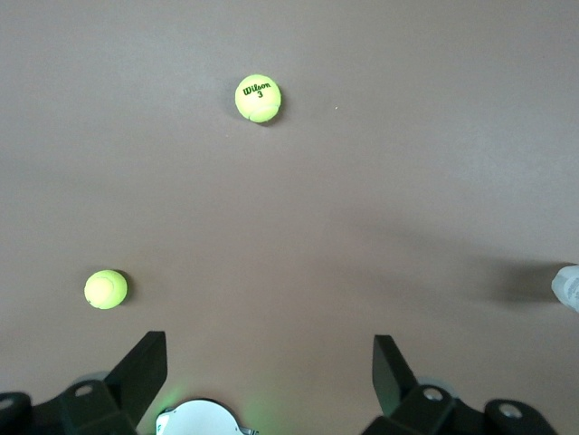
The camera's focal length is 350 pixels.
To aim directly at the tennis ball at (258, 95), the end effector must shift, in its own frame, up.
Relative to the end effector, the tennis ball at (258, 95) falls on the left.
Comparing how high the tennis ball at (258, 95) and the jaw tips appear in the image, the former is higher.
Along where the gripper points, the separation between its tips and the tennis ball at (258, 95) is 36 cm.
